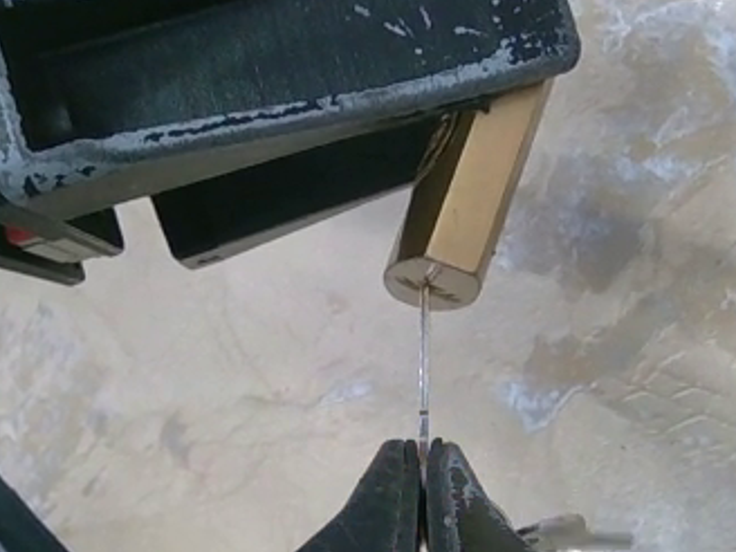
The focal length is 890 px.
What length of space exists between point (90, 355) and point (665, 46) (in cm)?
27.8

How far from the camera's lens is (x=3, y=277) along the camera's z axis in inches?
19.02

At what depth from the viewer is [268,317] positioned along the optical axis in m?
0.320

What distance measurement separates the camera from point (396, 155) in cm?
18.9

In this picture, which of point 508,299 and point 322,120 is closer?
point 322,120

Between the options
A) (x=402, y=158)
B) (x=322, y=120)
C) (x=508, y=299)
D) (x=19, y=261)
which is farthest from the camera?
(x=508, y=299)

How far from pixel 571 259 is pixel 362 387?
0.265ft

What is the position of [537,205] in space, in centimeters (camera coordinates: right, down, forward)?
(4.8, -2.0, 25.0)

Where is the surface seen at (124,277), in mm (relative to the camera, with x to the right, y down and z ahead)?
(-106, 1, 398)

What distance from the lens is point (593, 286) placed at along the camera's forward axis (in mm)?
230

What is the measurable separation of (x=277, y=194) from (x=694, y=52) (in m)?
0.117

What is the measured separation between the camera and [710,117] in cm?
22.0

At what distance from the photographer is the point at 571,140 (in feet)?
0.814

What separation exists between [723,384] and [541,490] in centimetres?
5.5

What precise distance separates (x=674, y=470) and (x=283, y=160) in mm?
114

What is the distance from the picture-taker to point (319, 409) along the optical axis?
290mm

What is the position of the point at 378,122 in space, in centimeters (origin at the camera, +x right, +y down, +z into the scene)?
(0.2, -2.2, 13.0)

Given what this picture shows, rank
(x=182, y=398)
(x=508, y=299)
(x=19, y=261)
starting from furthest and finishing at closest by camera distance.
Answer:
(x=182, y=398)
(x=508, y=299)
(x=19, y=261)

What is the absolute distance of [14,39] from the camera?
0.393 ft

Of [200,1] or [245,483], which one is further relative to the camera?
[245,483]

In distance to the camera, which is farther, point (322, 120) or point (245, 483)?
point (245, 483)

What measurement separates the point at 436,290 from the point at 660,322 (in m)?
0.093

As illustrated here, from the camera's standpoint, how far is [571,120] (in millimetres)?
250
